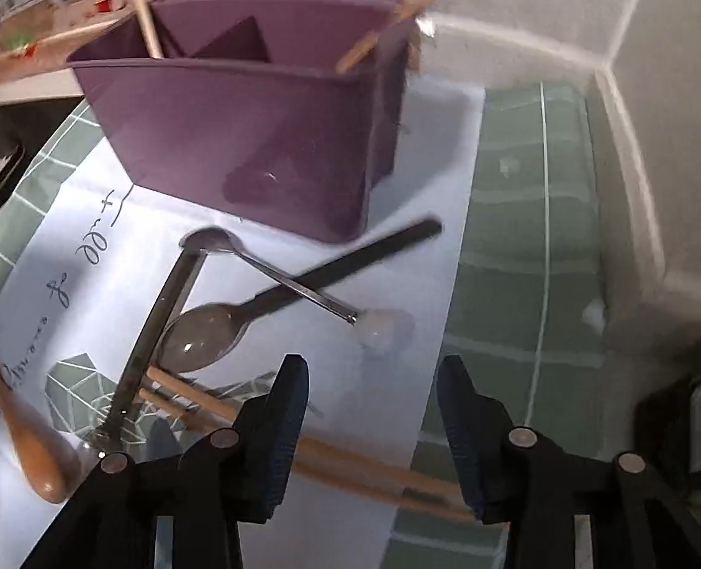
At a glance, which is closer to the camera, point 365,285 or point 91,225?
point 365,285

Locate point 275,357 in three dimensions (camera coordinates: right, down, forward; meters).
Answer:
(-0.035, 0.035, 0.177)

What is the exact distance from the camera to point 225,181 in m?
0.188

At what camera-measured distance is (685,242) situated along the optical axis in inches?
4.59

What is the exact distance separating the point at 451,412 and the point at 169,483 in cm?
7.0

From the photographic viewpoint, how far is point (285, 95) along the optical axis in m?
0.126

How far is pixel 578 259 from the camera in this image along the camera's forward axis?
0.173 metres

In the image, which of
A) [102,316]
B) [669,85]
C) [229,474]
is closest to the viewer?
[229,474]

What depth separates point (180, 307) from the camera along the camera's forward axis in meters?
0.191

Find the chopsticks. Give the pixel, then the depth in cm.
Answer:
(349, 455), 15.4 cm

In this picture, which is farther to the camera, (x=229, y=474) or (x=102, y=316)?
(x=102, y=316)

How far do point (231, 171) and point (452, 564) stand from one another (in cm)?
20.9

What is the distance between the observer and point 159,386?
17.0 cm

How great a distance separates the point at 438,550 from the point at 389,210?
6.99 inches

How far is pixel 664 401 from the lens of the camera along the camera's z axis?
0.130 metres

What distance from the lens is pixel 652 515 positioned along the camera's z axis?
4.3 cm

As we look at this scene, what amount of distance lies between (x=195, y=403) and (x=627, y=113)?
0.305 m

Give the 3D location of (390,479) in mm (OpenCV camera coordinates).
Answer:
(16, 85, 149)
